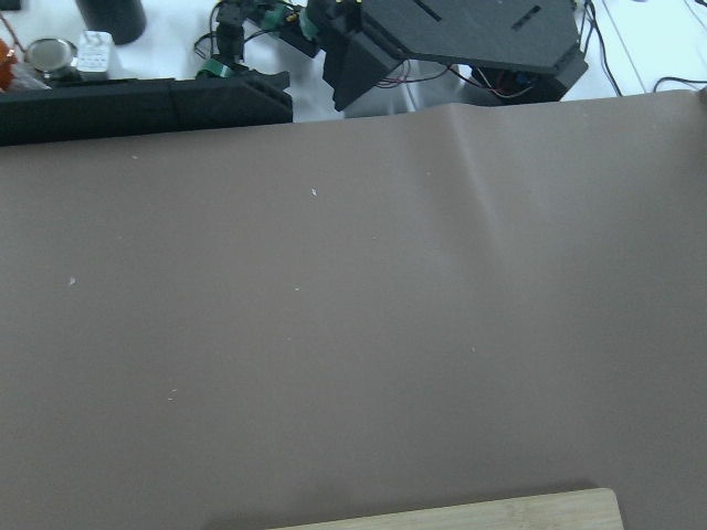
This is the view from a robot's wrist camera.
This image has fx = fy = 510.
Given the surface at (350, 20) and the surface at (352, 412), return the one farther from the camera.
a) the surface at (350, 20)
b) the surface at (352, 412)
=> a) the surface at (350, 20)
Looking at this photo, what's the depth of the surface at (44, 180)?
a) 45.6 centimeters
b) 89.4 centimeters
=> a) 45.6 centimeters
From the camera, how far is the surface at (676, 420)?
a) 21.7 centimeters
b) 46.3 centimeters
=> b) 46.3 centimeters
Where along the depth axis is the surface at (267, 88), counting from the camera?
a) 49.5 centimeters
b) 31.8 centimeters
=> a) 49.5 centimeters
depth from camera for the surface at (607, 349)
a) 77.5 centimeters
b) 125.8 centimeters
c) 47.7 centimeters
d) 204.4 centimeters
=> c) 47.7 centimeters
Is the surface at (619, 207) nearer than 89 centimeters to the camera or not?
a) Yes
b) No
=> a) Yes
